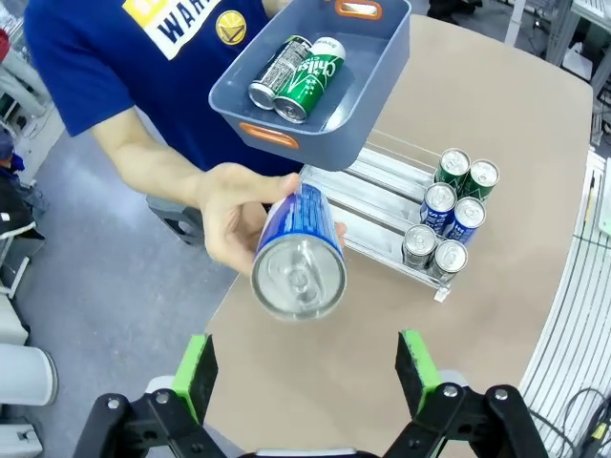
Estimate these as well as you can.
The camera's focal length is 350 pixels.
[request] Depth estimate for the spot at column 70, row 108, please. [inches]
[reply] It's 15.2 in away.
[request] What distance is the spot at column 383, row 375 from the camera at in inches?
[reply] Estimated at 22.7 in.
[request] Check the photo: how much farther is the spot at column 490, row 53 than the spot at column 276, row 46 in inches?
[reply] Approximately 11.7 in.
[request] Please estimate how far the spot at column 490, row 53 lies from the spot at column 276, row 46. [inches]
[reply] Estimated: 25.9 in.
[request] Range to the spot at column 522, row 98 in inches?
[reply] I'd say 27.4 in.
